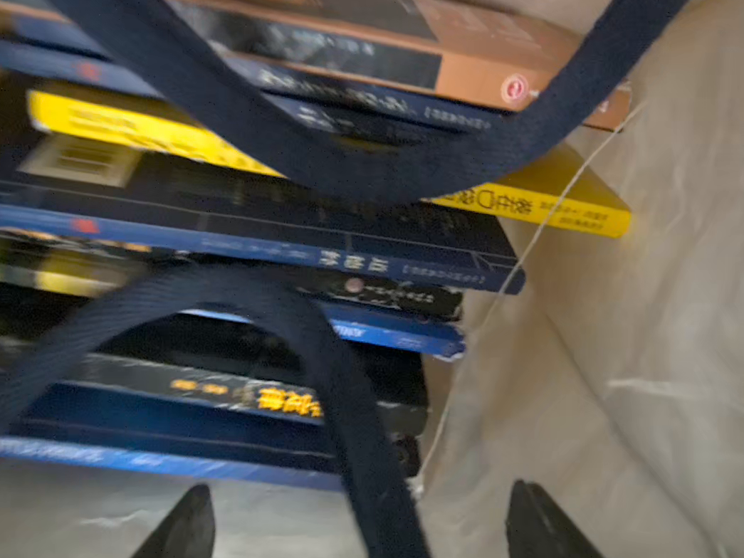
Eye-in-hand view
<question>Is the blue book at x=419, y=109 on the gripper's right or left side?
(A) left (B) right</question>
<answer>(B)</answer>
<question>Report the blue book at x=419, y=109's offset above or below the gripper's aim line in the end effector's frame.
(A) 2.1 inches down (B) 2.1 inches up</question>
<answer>(B)</answer>
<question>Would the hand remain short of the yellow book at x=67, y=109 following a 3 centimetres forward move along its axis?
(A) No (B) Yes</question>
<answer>(B)</answer>
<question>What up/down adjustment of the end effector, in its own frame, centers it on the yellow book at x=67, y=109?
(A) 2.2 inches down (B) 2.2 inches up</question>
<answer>(B)</answer>
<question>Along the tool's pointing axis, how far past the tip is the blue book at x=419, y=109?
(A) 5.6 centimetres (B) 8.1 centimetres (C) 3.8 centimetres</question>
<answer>(B)</answer>
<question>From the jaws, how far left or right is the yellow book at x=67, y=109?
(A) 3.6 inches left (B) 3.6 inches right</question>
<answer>(A)</answer>
